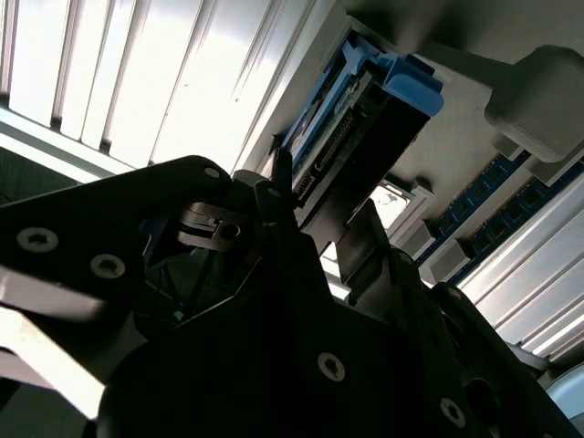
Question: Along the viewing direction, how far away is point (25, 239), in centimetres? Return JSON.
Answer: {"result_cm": 6.3}

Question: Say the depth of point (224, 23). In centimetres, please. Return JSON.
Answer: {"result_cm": 23.7}

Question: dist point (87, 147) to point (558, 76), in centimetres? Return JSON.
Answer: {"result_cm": 30.5}

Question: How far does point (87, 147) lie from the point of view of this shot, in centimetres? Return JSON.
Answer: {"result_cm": 28.8}

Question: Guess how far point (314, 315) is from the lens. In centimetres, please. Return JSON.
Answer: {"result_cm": 7.4}

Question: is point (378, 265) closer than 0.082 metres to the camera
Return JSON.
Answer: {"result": false}

